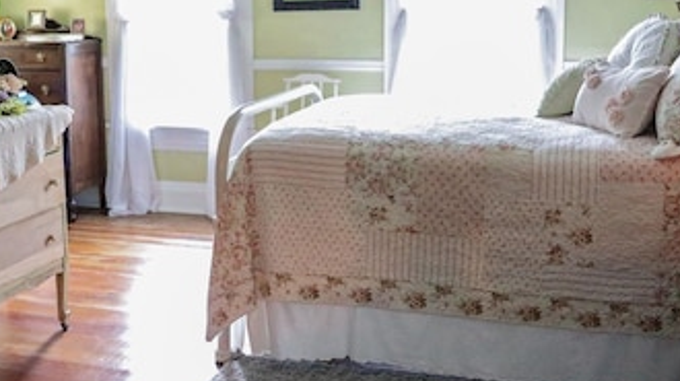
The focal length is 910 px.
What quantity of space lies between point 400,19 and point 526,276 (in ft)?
7.65

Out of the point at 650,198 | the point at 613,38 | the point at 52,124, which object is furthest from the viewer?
the point at 613,38

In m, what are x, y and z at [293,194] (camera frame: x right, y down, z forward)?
(-0.16, 0.01, 3.10)

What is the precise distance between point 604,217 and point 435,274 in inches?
22.1

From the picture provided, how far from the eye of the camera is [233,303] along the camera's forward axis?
314 cm

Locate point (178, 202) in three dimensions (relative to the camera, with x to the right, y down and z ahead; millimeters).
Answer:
(-1003, 76, 5589)

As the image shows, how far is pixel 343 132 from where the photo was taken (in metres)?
3.12

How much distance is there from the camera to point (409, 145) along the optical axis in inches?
119

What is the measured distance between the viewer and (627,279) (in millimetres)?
2880

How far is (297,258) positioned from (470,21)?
2227 millimetres

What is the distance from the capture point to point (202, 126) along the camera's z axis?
541 centimetres

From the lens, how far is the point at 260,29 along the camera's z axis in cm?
525

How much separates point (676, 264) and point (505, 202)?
532 mm

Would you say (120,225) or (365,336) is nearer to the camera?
(365,336)

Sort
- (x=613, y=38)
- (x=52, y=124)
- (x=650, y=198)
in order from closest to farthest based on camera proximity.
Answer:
(x=650, y=198) → (x=52, y=124) → (x=613, y=38)

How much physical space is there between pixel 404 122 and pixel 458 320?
732mm

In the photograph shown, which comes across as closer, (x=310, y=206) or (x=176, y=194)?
(x=310, y=206)

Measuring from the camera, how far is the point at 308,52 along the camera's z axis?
5.21 m

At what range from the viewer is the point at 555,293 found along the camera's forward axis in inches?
116

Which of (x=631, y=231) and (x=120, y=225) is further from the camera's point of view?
(x=120, y=225)

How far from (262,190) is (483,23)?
2.19 metres

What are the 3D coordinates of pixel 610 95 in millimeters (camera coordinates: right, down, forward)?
(926, -327, 3183)

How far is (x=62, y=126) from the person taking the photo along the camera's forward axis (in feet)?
11.3
